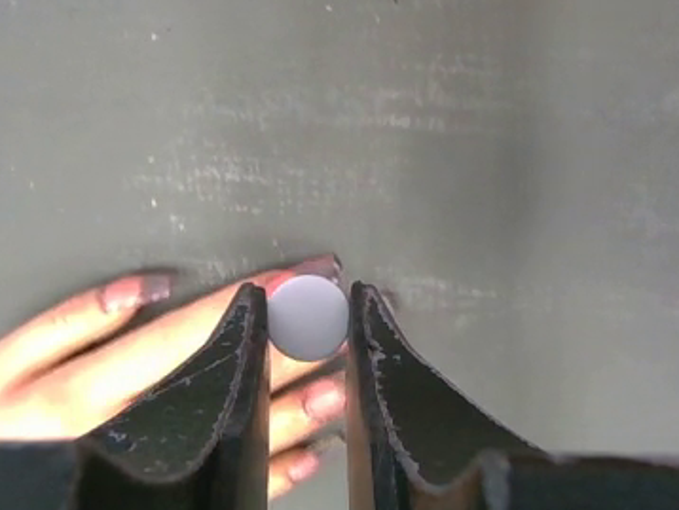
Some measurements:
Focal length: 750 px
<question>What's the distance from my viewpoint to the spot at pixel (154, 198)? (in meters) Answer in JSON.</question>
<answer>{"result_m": 0.24}</answer>
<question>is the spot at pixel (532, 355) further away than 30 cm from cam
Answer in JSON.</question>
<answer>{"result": false}</answer>
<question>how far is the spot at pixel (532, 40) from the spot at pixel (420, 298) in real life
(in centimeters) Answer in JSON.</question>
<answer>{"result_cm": 8}</answer>
